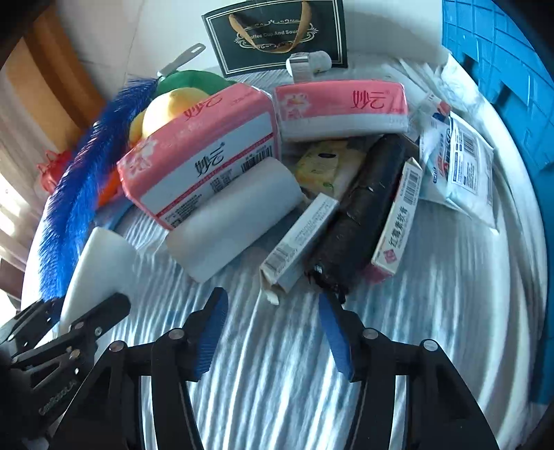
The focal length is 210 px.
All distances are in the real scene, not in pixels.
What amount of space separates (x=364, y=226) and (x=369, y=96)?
10.7 centimetres

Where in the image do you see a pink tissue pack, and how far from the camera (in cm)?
(204, 152), 12.0 cm

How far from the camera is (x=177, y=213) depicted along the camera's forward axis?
0.13 meters

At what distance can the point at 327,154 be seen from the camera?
178 mm

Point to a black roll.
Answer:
(364,208)

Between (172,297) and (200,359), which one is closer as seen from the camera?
(200,359)

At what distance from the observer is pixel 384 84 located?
0.12 meters

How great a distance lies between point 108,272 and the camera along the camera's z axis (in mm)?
116

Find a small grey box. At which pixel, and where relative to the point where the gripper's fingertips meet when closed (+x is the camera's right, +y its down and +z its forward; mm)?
(301, 239), offset (17, -35, 6)

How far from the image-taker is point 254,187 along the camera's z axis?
136 millimetres

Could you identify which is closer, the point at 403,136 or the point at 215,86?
the point at 403,136

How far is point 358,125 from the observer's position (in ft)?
0.49

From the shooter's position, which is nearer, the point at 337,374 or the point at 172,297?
the point at 337,374

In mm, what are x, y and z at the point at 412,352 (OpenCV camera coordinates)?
(57, 47, 63)

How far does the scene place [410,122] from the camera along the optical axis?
0.17 m

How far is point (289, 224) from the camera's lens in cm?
17.0

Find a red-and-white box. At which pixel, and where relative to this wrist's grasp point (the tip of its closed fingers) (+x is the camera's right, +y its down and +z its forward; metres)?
(398, 222), offset (0.083, -0.047, -0.004)

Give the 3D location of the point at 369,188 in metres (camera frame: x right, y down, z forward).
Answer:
(0.069, -0.035, 0.139)

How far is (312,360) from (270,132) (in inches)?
6.37

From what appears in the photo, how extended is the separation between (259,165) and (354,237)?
0.08 metres

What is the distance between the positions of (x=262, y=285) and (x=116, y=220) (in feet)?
0.70
